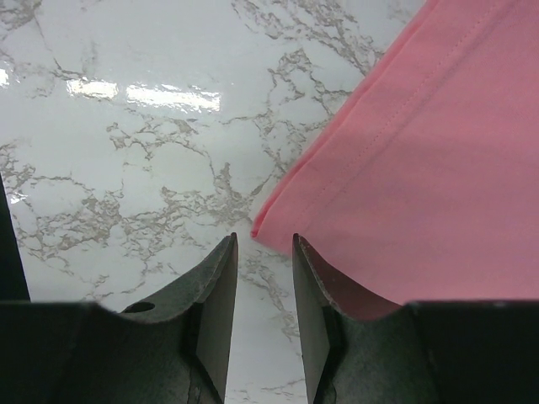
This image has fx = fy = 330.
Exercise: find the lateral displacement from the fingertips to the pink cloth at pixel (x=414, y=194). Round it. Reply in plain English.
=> From here, 3 inches to the right.
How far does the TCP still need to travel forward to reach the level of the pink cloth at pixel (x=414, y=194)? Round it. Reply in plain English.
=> 1 inch.
